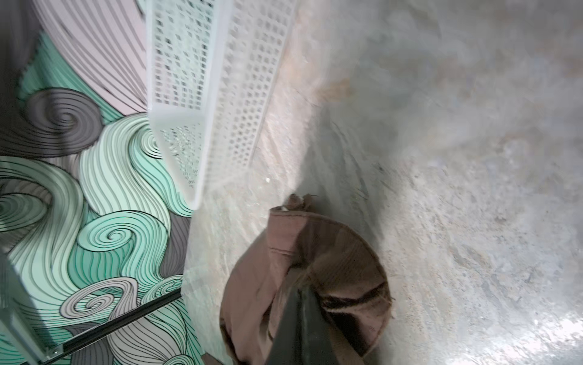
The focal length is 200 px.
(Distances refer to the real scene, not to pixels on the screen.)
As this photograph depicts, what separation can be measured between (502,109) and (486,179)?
1.89 inches

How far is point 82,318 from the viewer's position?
0.657 m

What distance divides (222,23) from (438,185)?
229 mm

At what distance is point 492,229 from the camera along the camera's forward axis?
0.511 feet

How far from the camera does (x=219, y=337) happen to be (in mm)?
606

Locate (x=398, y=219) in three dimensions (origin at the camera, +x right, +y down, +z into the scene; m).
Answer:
(0.099, 0.037, 0.203)

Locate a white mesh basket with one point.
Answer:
[217,79]

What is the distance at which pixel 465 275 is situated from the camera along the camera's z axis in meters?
0.171

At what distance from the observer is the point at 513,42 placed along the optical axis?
0.136m

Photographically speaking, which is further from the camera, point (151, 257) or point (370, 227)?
point (151, 257)

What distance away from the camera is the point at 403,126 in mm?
189

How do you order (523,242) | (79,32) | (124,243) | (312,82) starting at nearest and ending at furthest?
(523,242), (312,82), (79,32), (124,243)

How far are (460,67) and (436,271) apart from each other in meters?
0.161

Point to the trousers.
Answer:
[331, 252]

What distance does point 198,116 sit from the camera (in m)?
0.447

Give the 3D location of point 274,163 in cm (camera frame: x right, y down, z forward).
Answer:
(-3.8, -2.4, 32.3)

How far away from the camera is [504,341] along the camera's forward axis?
0.523 ft

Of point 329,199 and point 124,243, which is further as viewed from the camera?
point 124,243

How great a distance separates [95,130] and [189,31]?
9.92 inches
